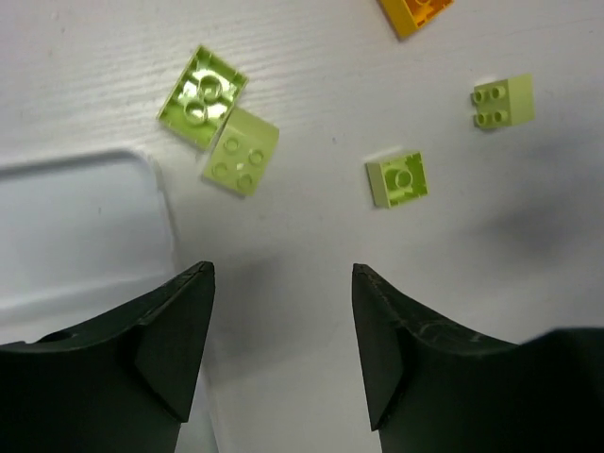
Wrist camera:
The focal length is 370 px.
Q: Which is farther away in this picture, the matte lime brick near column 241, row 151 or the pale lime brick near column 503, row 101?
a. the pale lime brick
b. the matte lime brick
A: a
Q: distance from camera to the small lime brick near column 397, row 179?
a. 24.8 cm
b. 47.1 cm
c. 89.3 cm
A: a
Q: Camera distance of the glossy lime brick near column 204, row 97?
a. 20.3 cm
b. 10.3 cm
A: a
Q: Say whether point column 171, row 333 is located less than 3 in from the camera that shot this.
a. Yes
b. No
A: b
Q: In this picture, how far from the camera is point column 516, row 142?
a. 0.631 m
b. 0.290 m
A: b
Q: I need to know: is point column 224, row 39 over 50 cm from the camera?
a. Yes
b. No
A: b
